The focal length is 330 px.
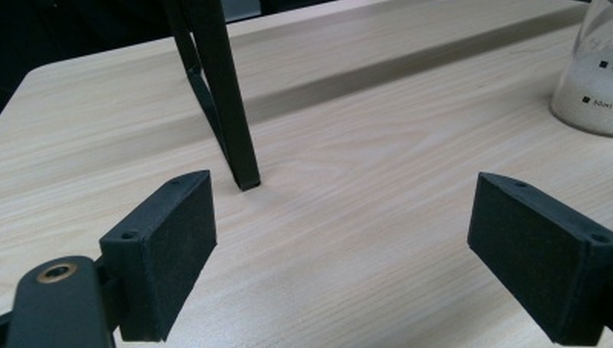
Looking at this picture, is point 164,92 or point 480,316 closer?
point 480,316

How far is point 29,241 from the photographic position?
0.224m

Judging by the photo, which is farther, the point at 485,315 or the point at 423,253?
the point at 423,253

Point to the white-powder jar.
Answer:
(606, 74)

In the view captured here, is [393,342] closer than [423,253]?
Yes

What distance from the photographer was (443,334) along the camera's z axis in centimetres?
15.0

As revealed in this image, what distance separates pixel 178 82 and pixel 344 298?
0.333m

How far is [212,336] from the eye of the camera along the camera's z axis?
16.2cm

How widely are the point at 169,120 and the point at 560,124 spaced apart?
1.143 ft

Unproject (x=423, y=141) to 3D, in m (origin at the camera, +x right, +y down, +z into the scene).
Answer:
(0.094, -0.026, 0.265)

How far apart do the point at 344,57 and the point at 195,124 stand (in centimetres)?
20.3

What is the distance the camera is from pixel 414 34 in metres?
0.450

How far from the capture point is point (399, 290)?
170mm

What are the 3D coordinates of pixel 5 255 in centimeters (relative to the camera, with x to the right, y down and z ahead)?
(-19.4, 5.2, 21.7)

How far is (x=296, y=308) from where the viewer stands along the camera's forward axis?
0.551 feet

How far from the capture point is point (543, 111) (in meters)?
0.284

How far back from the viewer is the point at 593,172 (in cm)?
22.1

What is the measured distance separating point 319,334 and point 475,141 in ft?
0.629
